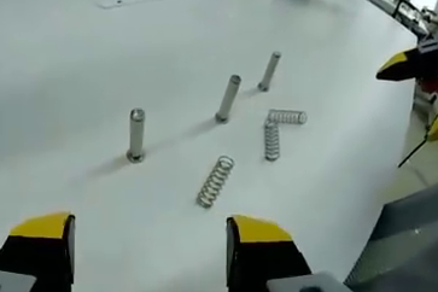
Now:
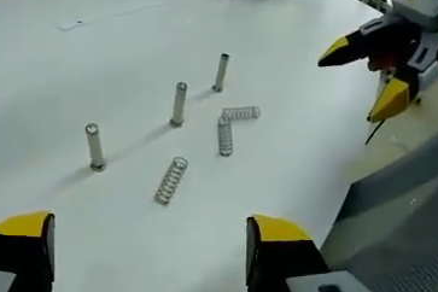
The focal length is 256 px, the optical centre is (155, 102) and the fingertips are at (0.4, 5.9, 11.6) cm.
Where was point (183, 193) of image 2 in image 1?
[227, 197]
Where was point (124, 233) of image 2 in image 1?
[160, 235]
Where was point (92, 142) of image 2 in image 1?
[134, 130]
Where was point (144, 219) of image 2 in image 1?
[183, 220]
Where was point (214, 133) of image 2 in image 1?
[260, 134]
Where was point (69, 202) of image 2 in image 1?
[100, 192]
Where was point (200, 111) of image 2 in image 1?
[247, 109]
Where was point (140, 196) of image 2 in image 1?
[180, 194]
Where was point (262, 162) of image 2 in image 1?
[307, 171]
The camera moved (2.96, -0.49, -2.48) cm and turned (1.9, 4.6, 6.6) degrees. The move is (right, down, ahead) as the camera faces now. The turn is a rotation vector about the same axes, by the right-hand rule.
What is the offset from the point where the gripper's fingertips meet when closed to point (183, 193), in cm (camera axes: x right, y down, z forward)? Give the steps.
Match in image 1: (227, 197)
Lens distortion: too large to triangulate
Depth ≈ 24.2 cm
Right of the camera ≈ 2.8 cm
Down from the camera ≈ 9.1 cm
From the fingertips = (right, down, depth) − fingertips = (2.8, 9.1, 24.2) − (0.4, 5.9, 11.6) = (2.4, 3.2, 12.6) cm
Would closing now pinch that exact spot? no
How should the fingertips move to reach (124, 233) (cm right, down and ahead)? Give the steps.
Match in image 1: (160, 235)
Lens distortion: too large to triangulate
Depth ≈ 20.7 cm
Right of the camera ≈ -2.7 cm
Down from the camera ≈ 11.8 cm
From the fingertips = (right, down, depth) − fingertips = (-2.7, 11.8, 20.7) − (0.4, 5.9, 11.6) = (-3.1, 5.9, 9.1) cm
Would closing now pinch that exact spot? no
